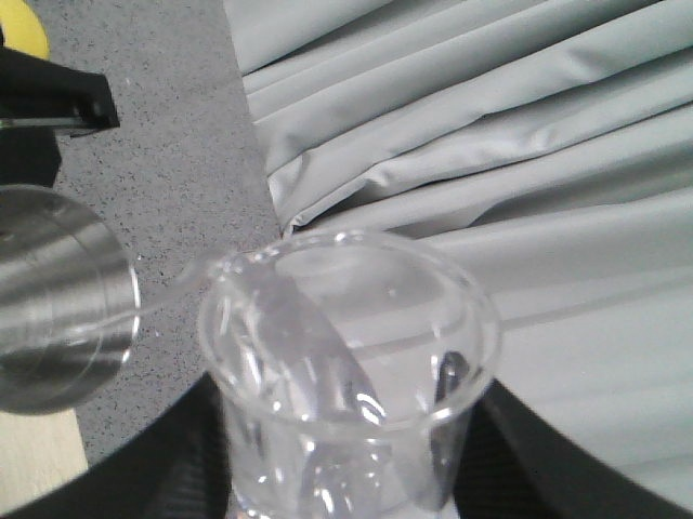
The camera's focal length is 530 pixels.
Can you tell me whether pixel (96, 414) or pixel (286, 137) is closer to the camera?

Pixel (96, 414).

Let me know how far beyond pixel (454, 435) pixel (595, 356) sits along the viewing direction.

444 millimetres.

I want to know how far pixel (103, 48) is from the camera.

418 millimetres.

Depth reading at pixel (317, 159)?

600 millimetres.

